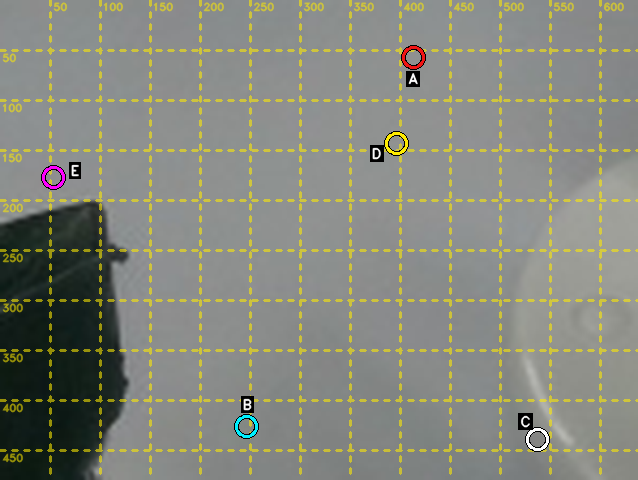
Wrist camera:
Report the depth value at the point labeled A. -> roughly 0.315 metres
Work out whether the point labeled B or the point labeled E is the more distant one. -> the point labeled E
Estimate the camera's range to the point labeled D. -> roughly 0.288 metres
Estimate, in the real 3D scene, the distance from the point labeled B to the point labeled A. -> roughly 0.144 metres
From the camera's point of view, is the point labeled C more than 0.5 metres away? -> no
